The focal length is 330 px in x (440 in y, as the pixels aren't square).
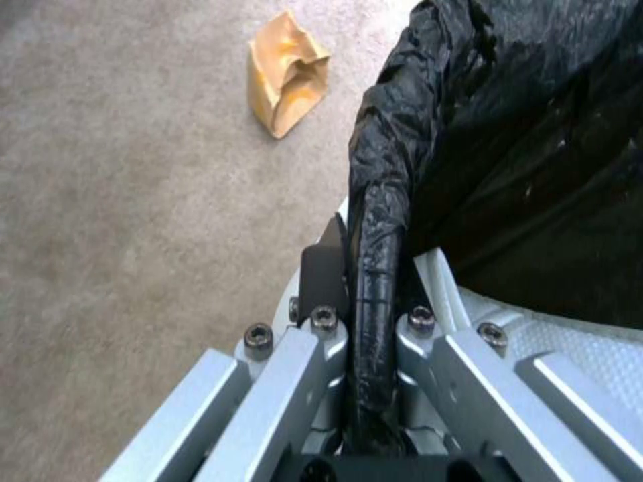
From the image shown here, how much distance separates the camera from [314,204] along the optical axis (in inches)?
20.91

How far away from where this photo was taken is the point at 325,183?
1.814 ft

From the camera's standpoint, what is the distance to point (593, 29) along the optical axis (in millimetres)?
148

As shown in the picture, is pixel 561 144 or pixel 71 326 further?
pixel 71 326

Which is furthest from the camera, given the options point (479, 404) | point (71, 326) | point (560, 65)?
point (71, 326)

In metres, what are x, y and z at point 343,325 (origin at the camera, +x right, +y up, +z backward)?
(0.007, -0.019, -0.100)

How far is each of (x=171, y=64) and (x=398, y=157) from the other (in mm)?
579

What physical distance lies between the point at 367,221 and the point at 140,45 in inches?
24.71

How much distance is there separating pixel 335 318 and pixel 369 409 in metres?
0.021

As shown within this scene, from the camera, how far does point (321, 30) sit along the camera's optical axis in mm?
708

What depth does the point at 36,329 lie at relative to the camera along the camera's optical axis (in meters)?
0.374

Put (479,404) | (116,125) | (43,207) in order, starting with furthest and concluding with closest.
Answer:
(116,125), (43,207), (479,404)

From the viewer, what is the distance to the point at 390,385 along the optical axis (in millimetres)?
92

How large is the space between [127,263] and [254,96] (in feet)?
0.864

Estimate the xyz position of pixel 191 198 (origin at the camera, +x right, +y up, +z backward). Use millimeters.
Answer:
(-191, 46, -483)

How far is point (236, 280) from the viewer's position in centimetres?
45.2

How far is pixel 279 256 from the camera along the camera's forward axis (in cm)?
48.0

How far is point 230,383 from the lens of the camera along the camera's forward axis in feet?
0.262

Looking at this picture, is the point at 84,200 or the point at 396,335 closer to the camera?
the point at 396,335

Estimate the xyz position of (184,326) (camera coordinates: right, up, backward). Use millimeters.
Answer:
(-172, -81, -413)

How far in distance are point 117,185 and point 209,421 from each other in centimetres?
48.0

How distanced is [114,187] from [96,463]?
267 mm

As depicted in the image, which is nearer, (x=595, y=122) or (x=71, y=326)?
(x=595, y=122)
